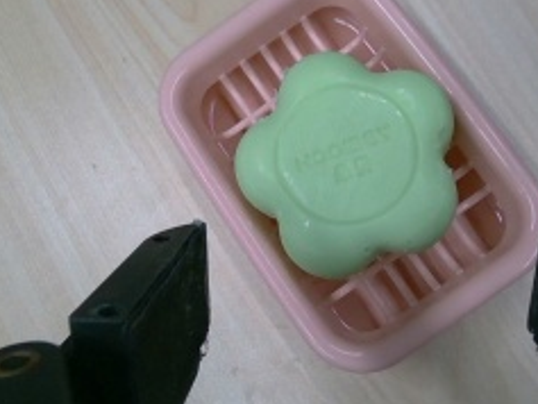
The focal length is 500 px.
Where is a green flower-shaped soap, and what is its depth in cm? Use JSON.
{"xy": [346, 162], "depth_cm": 13.4}
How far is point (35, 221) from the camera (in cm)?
19.9
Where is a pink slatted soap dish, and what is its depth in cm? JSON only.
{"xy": [505, 189], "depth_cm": 15.4}
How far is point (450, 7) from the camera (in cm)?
18.8
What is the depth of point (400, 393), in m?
0.18
